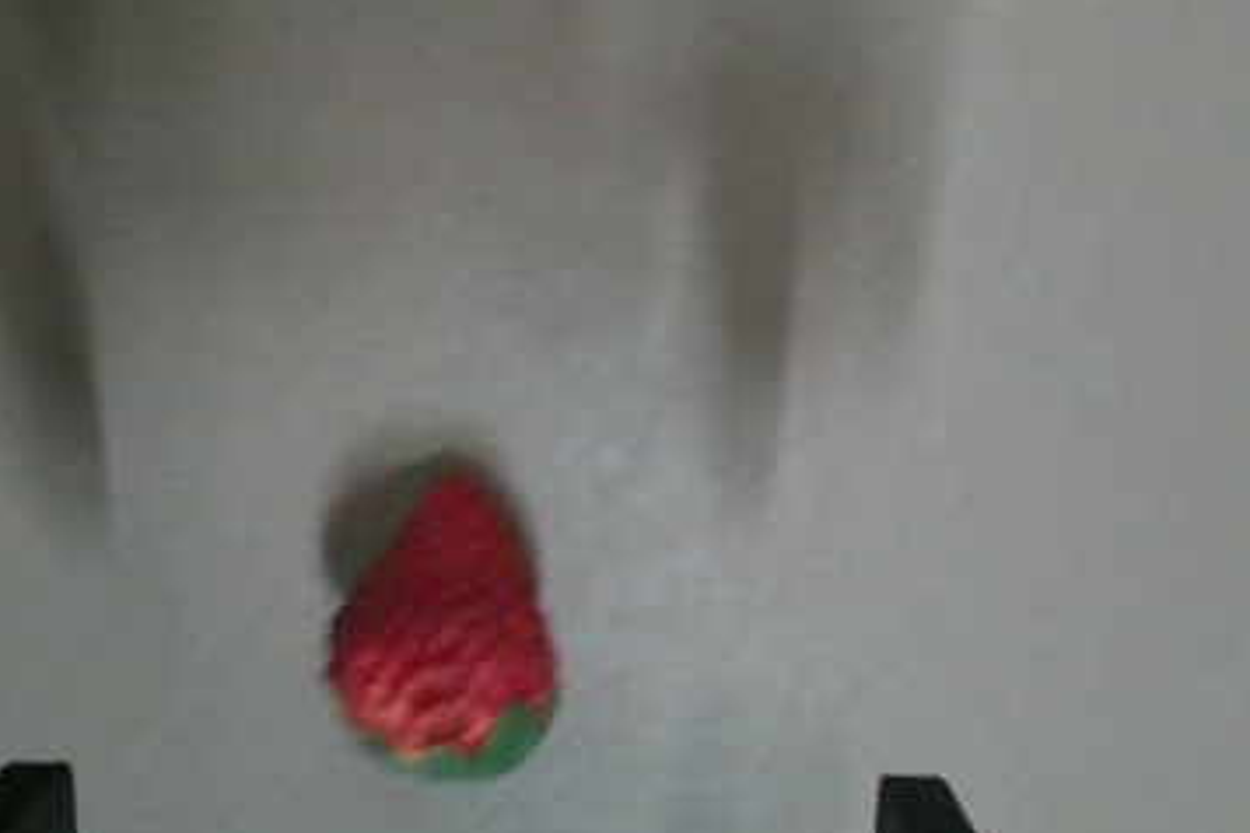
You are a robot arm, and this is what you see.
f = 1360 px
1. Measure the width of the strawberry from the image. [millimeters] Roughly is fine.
29 millimetres
